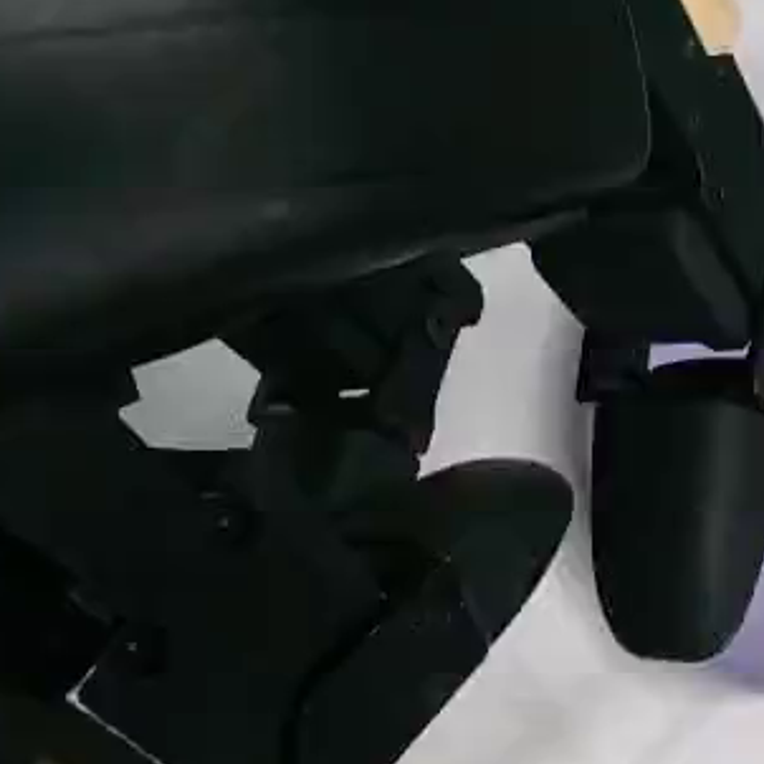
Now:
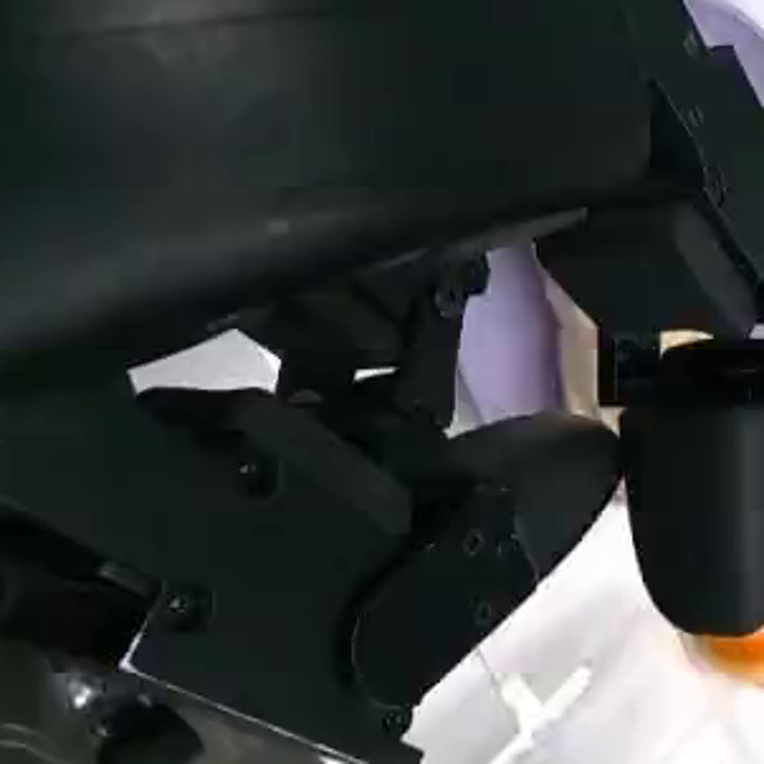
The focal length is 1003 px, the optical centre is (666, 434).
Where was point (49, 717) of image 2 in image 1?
out of view
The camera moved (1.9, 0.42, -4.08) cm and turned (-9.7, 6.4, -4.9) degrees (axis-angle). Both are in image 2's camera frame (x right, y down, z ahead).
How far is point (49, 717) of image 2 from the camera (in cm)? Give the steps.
In image 1: out of view, so can't triangulate
Depth ≈ 53.5 cm
